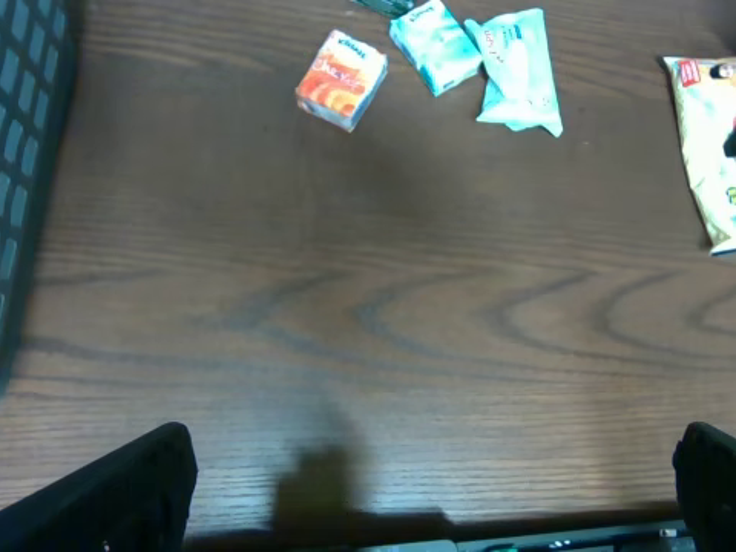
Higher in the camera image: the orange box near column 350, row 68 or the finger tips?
The orange box near column 350, row 68
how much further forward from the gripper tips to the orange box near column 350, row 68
Roughly 38.5 cm
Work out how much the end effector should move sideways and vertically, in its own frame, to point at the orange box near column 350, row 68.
6.7 cm to the left, 4.6 cm up
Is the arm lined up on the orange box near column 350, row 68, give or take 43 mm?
No
